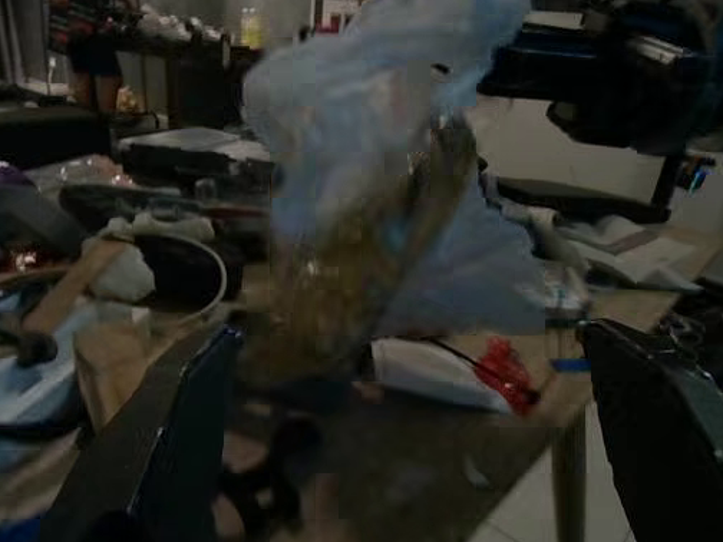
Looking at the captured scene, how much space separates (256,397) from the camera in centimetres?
36.1

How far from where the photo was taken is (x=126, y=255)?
435 millimetres

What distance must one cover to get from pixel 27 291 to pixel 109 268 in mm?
61

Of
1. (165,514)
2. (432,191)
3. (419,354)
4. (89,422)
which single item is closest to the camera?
(165,514)

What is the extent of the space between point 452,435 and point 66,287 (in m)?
0.284

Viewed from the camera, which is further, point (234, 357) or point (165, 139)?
point (165, 139)

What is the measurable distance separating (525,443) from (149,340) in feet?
0.799

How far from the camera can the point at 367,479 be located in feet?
1.015

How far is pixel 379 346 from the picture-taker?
1.318ft

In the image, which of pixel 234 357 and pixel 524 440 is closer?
pixel 234 357

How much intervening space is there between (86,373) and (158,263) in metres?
0.132

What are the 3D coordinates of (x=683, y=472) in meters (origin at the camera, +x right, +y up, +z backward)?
(0.042, -0.026, -0.076)

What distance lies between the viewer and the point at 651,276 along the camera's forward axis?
1.921 ft

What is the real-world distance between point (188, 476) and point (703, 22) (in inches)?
11.02

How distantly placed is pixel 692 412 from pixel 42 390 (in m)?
0.337

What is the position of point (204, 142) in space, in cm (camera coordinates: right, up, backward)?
(-21.0, 17.3, -78.1)

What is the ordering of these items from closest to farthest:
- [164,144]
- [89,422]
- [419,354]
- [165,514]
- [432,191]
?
1. [165,514]
2. [432,191]
3. [89,422]
4. [419,354]
5. [164,144]

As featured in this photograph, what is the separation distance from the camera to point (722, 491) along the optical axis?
0.224 ft

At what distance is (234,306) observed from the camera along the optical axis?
451 millimetres

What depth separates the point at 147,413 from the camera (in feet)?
0.257

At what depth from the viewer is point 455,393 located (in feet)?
1.228

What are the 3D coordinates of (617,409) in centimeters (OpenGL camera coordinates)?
(4.2, -2.3, -9.6)

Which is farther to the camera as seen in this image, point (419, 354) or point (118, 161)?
point (118, 161)
